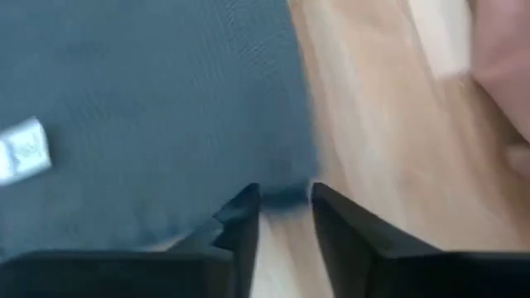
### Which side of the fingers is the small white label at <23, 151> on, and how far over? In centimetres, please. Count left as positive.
+15.2

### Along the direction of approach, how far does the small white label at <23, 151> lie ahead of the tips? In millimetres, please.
50

